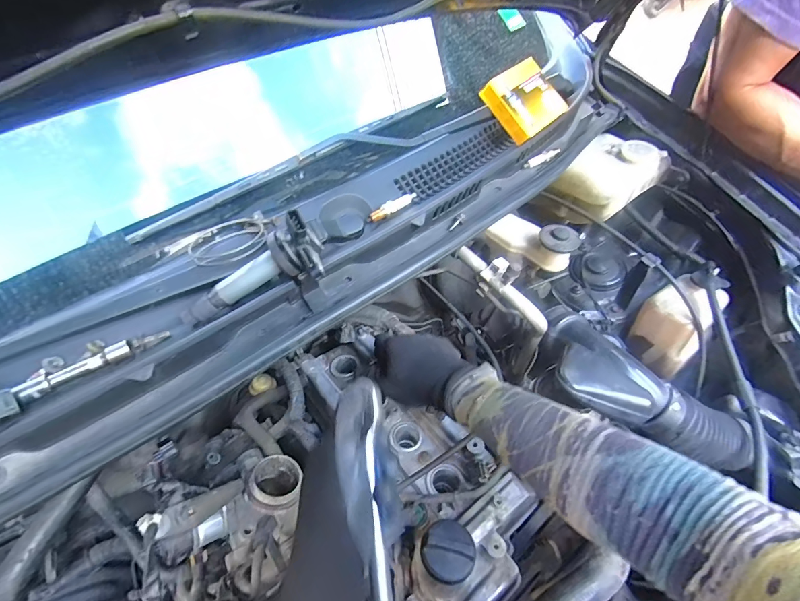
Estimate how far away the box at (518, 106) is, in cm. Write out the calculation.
Edges: (501, 72), (543, 129)
Physical span: about 9.6 cm
Span in the image = sqrt((543 - 501)^2 + (129 - 72)^2) = 71 px
Focal length: about 390 px
Depth = focal length * physical span / span in the image = 390 * 9.6 / 71 = 52.7 cm
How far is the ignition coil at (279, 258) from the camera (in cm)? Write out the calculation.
Edges: (188, 325), (300, 215)
Physical span: about 14.8 cm
Span in the image = sqrt((300 - 188)^2 + (325 - 215)^2) = 157 px
Depth = focal length * physical span / span in the image = 390 * 14.8 / 157 = 36.8 cm
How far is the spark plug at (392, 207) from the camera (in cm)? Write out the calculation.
Edges: (368, 221), (414, 193)
Physical span: about 6.4 cm
Span in the image = sqrt((414 - 368)^2 + (221 - 193)^2) = 54 px
Depth = focal length * physical span / span in the image = 390 * 6.4 / 54 = 46.2 cm
